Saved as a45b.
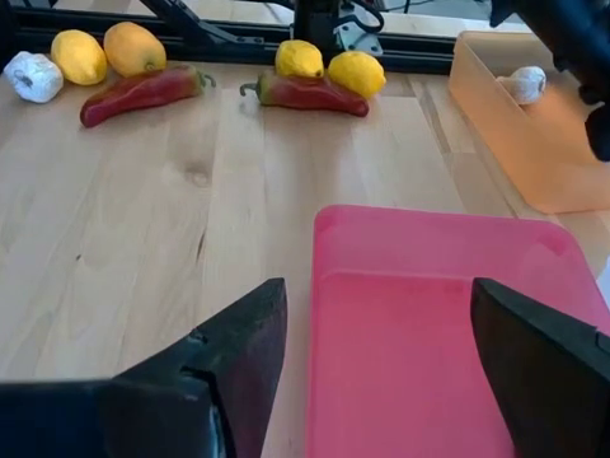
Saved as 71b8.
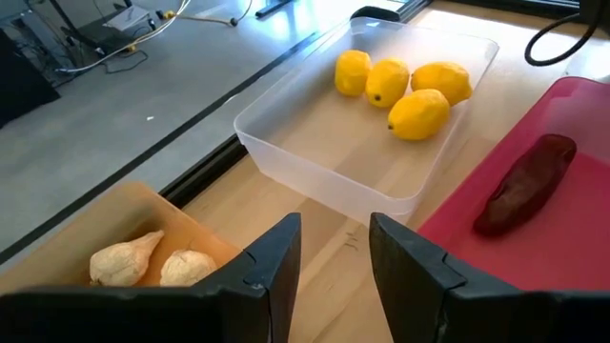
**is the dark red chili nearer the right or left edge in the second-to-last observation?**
left

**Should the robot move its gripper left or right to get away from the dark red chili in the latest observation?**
left

